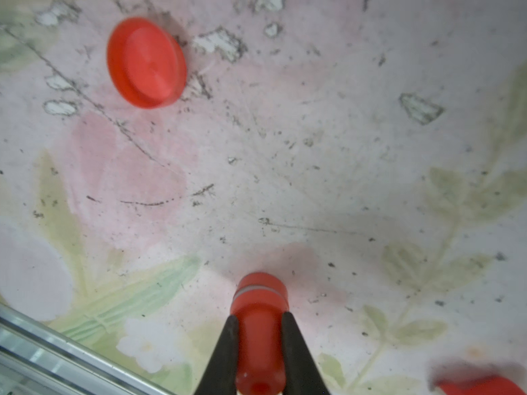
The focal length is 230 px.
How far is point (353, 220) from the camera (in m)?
0.093
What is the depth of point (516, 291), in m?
0.093
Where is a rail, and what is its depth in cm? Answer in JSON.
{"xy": [41, 350], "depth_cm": 15.7}
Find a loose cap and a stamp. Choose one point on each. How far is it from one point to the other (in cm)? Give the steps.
Loose cap: pixel (146, 63), depth ~ 8.2 cm
Stamp: pixel (260, 333), depth ~ 8.0 cm
Difference in the image plane ~ 9.9 cm
Depth difference = 8.2 - 8.0 = 0.2 cm
Total distance = sqrt(difference in the image plane**2 + depth difference**2) = sqrt(9.9**2 + 0.2**2) = 9.9 cm
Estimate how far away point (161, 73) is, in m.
0.082
